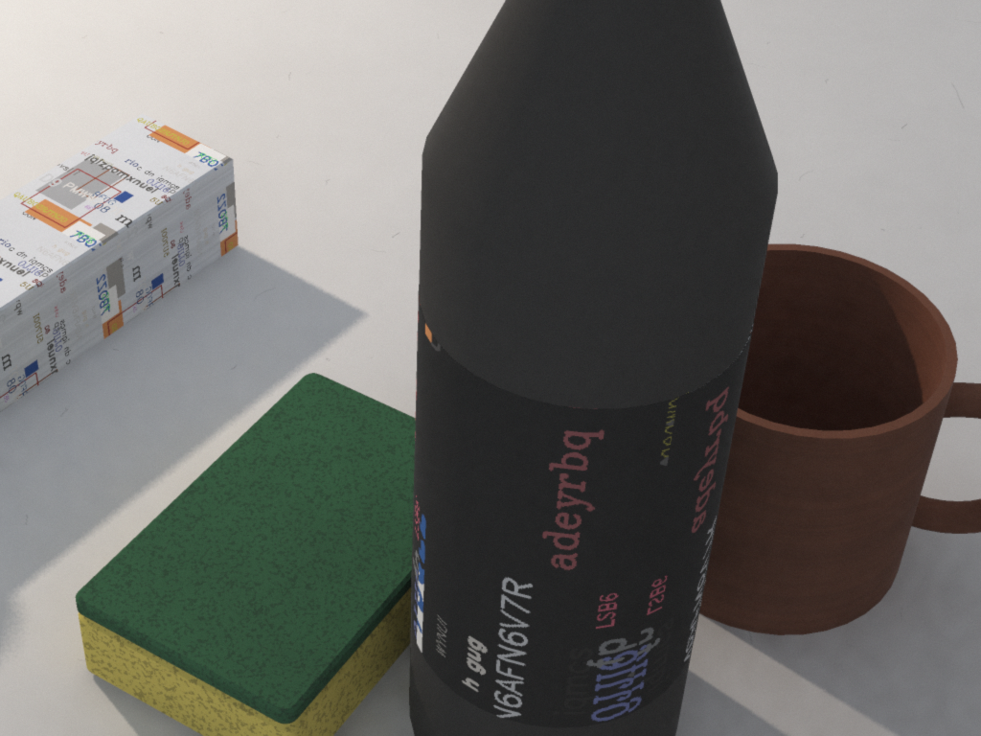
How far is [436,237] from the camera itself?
1.233ft

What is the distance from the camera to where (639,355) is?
0.37m

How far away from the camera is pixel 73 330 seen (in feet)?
1.96

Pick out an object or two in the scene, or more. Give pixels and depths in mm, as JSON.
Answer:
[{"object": "sponge", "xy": [269, 574], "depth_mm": 496}]

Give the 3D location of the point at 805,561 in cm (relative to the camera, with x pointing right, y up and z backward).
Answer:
(8.9, -5.5, -50.8)

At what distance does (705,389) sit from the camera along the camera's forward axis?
387 millimetres

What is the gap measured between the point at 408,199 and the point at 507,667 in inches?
11.00

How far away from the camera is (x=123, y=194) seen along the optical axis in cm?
61.0

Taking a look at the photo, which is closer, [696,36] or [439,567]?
[696,36]

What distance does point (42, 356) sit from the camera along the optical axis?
23.19 inches

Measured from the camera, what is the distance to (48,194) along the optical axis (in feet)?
1.99

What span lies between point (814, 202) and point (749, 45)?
11.3 centimetres

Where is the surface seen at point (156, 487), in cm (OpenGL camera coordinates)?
(-10.5, -3.7, -56.3)

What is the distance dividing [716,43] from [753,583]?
0.21 metres

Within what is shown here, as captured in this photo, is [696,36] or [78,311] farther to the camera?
[78,311]

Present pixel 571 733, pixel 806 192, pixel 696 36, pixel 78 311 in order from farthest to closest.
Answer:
pixel 806 192 → pixel 78 311 → pixel 571 733 → pixel 696 36

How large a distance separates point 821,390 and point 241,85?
11.47 inches

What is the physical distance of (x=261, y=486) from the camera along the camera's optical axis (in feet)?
1.71
